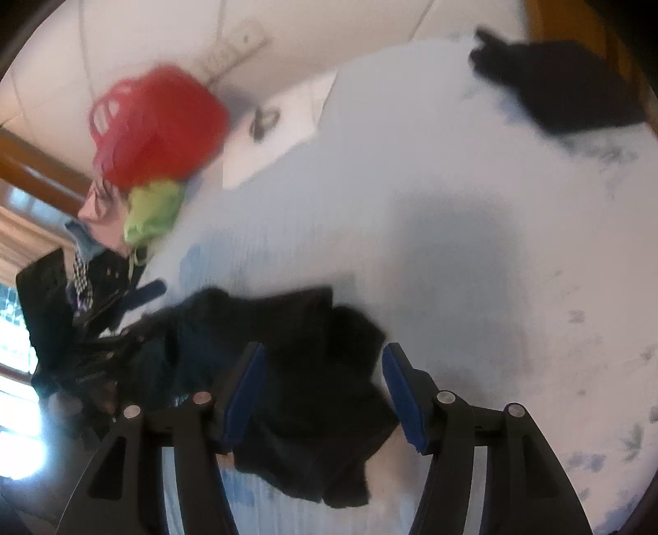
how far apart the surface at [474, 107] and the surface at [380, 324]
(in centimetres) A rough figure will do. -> 24
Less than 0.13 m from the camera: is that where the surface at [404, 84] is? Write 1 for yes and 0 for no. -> 0
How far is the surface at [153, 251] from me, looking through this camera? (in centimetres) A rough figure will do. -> 45
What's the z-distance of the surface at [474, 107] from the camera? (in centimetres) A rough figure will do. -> 19
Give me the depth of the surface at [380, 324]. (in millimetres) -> 177
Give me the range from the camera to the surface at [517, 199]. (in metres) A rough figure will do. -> 0.15
